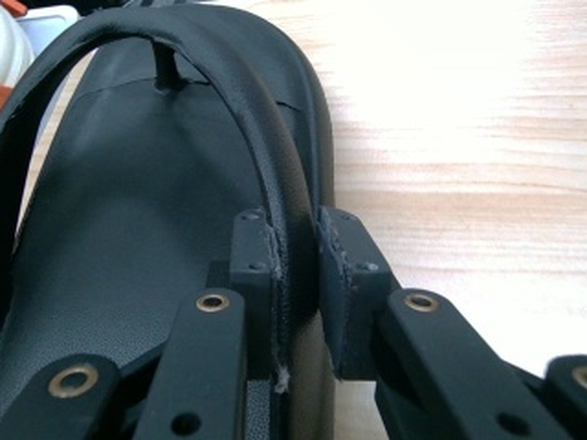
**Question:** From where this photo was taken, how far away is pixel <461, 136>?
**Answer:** Roughly 18.2 cm.

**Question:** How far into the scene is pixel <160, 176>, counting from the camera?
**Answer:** Estimated at 16.3 cm.

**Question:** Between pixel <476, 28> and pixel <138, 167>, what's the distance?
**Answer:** The distance is about 18.1 cm.

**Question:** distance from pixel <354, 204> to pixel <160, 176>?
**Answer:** Looks like 8.4 cm.

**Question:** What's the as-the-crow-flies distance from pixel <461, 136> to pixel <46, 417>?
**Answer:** Around 18.1 cm, point to point.

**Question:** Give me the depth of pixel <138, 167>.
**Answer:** About 16.6 cm.

